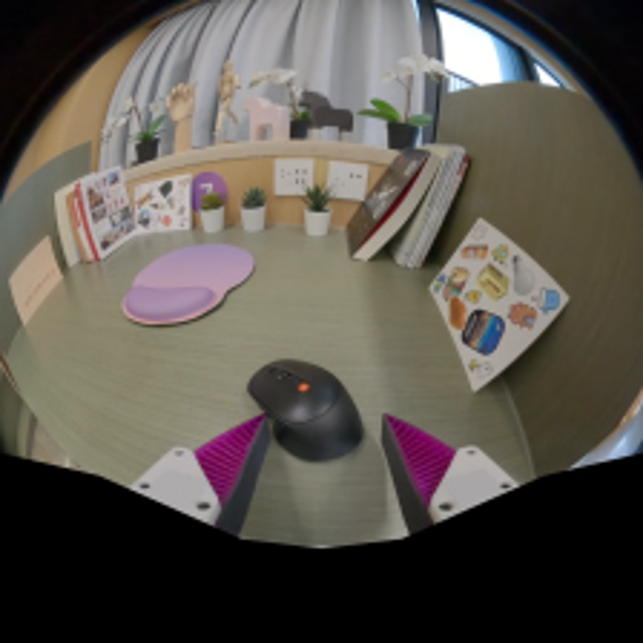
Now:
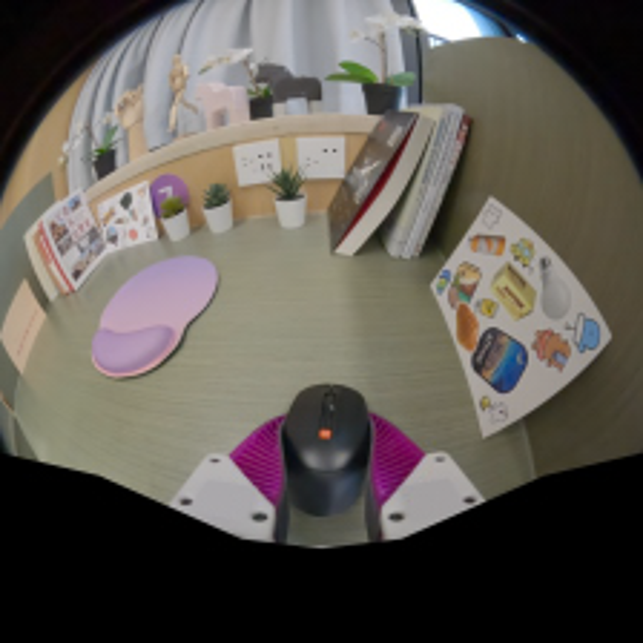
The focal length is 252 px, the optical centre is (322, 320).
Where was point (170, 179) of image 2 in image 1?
[213, 177]
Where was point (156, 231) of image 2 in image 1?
[190, 221]
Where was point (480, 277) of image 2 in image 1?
[468, 275]
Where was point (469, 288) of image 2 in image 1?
[459, 285]
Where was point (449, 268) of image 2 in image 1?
[444, 272]
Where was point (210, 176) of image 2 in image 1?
[250, 181]
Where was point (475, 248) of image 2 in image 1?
[465, 255]
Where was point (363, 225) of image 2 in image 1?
[377, 237]
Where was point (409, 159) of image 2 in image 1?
[419, 186]
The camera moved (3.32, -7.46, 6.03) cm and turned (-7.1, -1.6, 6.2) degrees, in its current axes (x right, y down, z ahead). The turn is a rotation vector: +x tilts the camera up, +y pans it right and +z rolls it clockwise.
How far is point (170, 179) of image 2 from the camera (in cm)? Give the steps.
In image 1: (213, 177)
Lens distortion: too large to triangulate
Estimated depth ≈ 40.1 cm
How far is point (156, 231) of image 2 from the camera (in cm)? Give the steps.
In image 1: (190, 221)
Lens distortion: too large to triangulate
Estimated depth ≈ 46.7 cm
